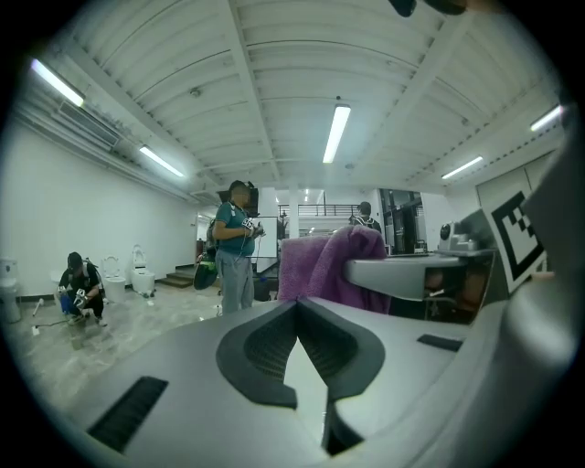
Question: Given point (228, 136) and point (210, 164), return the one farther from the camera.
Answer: point (210, 164)

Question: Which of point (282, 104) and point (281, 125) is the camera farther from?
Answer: point (281, 125)

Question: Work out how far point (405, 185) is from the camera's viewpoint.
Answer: 10 feet

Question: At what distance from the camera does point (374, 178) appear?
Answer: 11 feet

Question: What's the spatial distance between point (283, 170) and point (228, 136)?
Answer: 5 feet

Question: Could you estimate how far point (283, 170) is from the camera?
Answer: 10 feet

